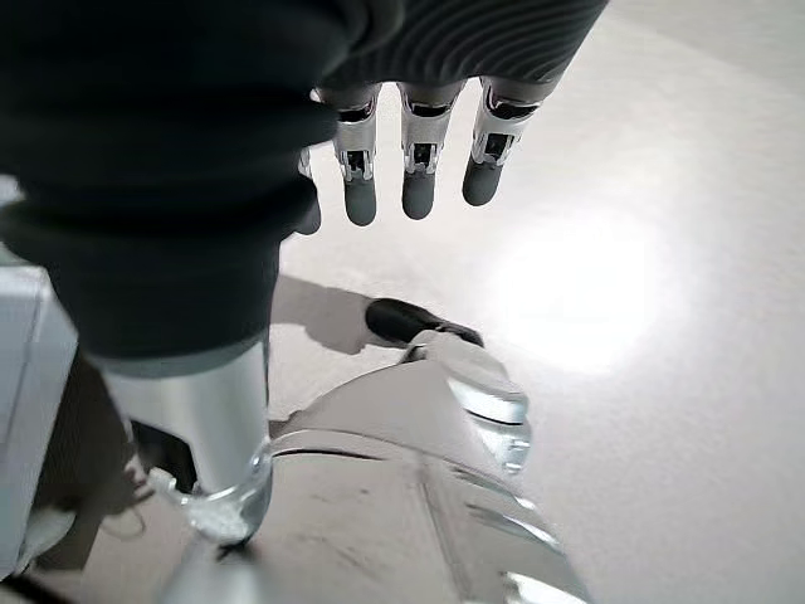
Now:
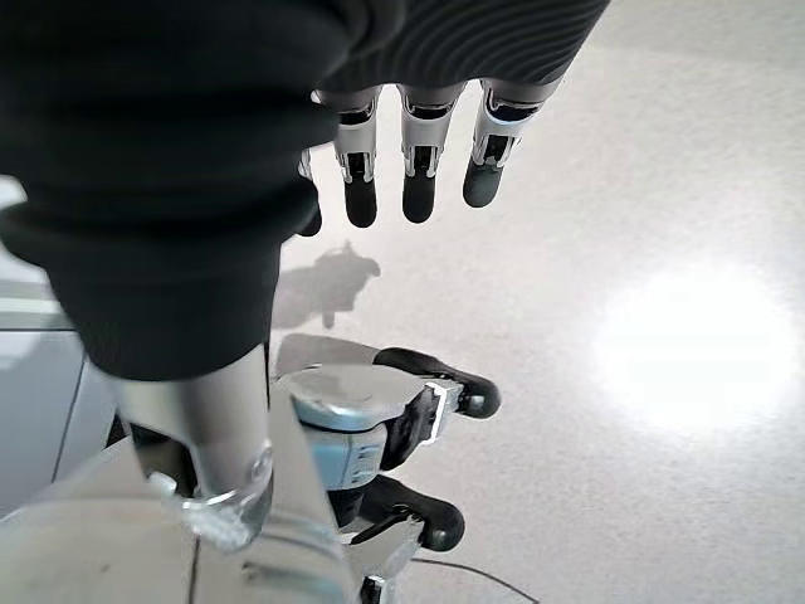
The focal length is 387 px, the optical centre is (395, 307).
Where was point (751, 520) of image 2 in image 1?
[652, 429]
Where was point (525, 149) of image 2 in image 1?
hidden
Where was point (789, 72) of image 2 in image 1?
[766, 65]
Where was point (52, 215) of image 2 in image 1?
on the gripper
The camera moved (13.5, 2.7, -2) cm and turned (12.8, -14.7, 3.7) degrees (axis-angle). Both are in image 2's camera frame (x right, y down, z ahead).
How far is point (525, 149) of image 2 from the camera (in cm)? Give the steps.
Match in image 1: hidden, so can't triangulate
Estimated depth ≈ 57.1 cm
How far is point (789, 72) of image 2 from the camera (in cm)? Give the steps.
Match in image 1: (766, 65)
Lens distortion: too large to triangulate
Estimated depth ≈ 46.3 cm
